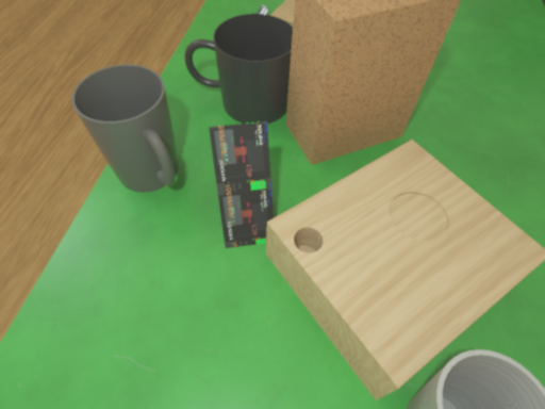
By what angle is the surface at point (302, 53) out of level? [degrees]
90°
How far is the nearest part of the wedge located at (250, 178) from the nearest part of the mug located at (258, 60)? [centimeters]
10.5 cm
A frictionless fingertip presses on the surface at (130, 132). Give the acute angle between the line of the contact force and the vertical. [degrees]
88°
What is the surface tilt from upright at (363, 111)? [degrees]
0°
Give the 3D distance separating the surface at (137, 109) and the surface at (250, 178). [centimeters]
15.8 cm
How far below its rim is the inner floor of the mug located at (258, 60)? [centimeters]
9.0 cm
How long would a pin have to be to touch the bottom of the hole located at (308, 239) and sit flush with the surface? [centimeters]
3.3 cm
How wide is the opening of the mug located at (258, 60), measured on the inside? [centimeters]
9.2 cm
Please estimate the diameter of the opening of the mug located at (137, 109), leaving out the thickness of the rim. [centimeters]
7.7 cm
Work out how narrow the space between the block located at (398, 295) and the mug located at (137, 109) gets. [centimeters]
10.6 cm
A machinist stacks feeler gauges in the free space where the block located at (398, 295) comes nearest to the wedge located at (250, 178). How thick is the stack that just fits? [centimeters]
0.6 cm
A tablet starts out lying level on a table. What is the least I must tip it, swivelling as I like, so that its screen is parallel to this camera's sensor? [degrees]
34°
